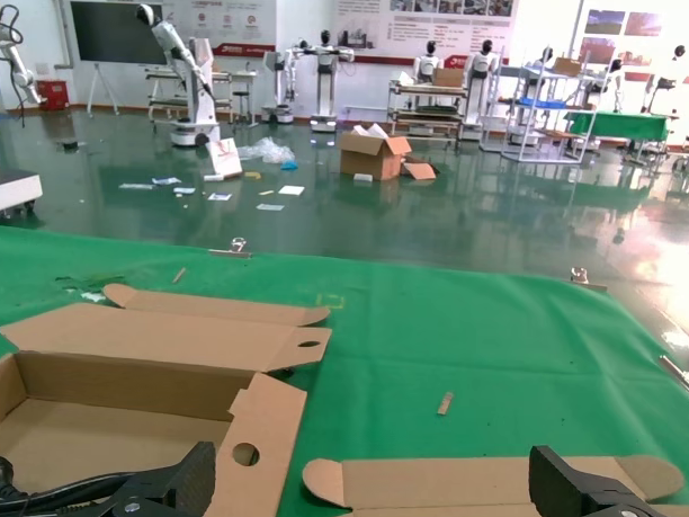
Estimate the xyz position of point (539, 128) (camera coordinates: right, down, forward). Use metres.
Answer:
(2.154, -1.428, 4.856)

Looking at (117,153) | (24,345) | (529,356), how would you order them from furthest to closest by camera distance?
(117,153) > (529,356) > (24,345)

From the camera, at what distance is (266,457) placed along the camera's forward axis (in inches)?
12.27

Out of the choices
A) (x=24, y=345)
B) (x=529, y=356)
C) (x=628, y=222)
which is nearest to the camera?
(x=24, y=345)

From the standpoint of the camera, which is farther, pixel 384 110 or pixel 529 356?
pixel 384 110

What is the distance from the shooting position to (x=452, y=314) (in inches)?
23.94

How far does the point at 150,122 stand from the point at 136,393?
6.044 meters

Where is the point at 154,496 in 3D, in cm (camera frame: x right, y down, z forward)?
(-4.9, 6.1, 11.2)

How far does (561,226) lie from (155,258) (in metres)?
3.159

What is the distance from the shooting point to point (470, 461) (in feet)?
1.239

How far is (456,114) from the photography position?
17.283 ft

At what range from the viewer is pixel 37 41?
5.352 metres

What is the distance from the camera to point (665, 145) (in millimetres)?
5022

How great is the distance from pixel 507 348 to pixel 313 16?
5775mm

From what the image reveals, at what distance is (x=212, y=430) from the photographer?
0.396 m

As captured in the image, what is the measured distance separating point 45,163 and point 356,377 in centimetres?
453.2

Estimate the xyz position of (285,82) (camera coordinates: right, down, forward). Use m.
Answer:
(-0.763, -2.265, 5.718)

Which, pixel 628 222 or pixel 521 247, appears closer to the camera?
pixel 521 247

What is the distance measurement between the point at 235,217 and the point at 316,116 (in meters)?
3.002

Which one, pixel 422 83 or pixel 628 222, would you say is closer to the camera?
pixel 628 222

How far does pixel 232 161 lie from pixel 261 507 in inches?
153.95

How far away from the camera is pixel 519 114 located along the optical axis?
16.783 feet

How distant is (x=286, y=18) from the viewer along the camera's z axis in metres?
5.401
